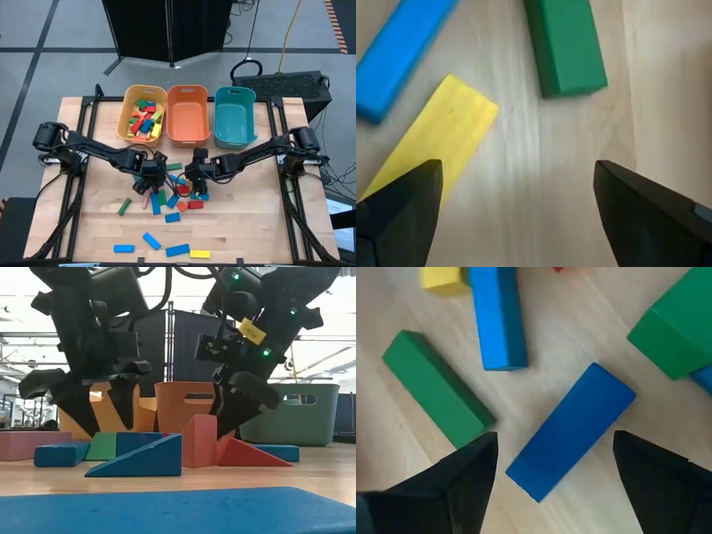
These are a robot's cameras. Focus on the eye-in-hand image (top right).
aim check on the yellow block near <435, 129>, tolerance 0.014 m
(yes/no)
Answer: No
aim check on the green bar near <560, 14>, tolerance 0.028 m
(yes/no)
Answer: No
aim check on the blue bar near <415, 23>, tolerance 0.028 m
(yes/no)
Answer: No
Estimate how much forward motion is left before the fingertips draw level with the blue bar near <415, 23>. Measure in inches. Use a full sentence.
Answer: Measured along the approach axis, the fingertips are short of the blue bar near <415, 23> by 0.6 in.
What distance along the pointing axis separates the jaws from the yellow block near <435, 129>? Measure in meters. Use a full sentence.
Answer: Measured along the approach axis, the fingertips are short of the yellow block near <435, 129> by 0.008 m.
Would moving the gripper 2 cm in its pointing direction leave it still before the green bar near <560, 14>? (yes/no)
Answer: Yes
